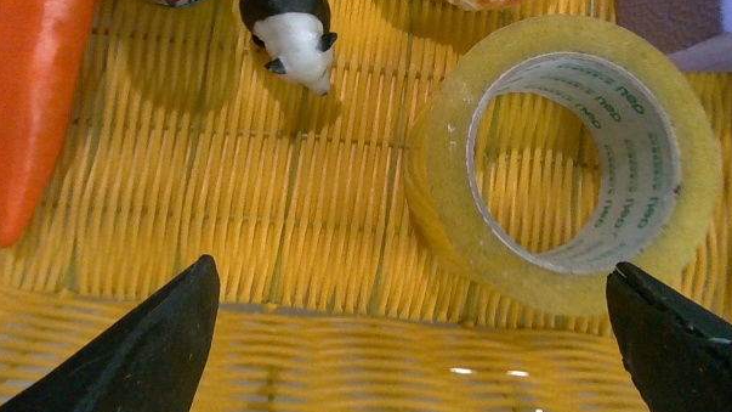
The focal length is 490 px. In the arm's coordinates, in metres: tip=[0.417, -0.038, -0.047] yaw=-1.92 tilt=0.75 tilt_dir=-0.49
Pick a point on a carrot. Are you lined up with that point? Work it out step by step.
Carrot: pixel (32, 60)
Spot straight below the gripper: (346, 278)
Error right in the picture: about -0.125 m
Error up in the picture: about 0.078 m
Picture right, in the arm's axes = (cos(yaw), sin(yaw)) = (cos(-1.92), sin(-1.92)) = (-0.342, -0.940)
Picture up, in the arm's axes = (-sin(yaw), cos(yaw)) = (0.940, -0.342)
Move = error right * picture right + error up * picture up = -0.125 * (-0.342, -0.940) + 0.078 * (0.940, -0.342) = (0.116, 0.091) m
Target = tip + move = (0.417, -0.038) + (0.116, 0.091) = (0.533, 0.053) m
Length of the move = sqrt(0.116^2 + 0.091^2) = 0.147 m
Lined up (within 0.02 m)? 0.147 >= 0.02, so no
